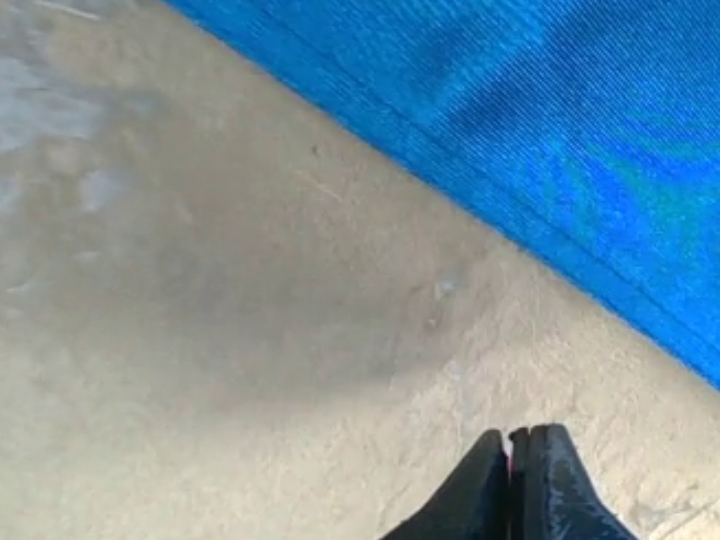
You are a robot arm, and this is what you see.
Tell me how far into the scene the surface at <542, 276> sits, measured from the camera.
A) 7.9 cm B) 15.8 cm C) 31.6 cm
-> B) 15.8 cm
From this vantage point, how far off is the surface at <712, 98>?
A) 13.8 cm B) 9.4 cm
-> A) 13.8 cm
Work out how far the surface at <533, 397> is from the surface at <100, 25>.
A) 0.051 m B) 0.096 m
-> B) 0.096 m
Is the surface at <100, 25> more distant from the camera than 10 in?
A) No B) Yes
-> A) No
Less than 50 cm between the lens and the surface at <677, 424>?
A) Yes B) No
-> A) Yes
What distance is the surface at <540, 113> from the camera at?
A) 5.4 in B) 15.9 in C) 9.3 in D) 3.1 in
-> A) 5.4 in
